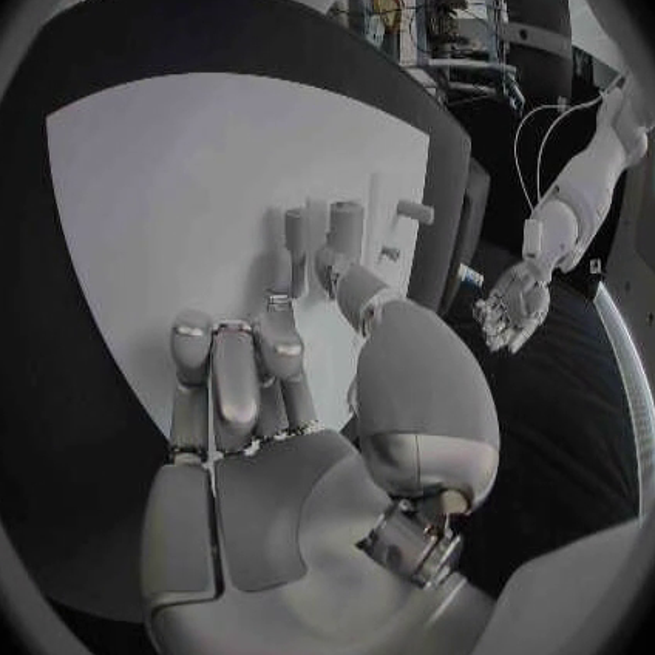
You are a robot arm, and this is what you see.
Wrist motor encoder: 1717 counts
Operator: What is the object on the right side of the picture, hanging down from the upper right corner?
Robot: It is a white robotic arm ending in a mechanical hand.
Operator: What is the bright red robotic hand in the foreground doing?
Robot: The robotic hand in the foreground is grey rather than bright red, and its fingers extend over a pale surface.
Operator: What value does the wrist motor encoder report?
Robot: 1717 counts
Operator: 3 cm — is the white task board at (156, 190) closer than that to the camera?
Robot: no
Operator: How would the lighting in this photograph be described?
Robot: Dim, with muted colours
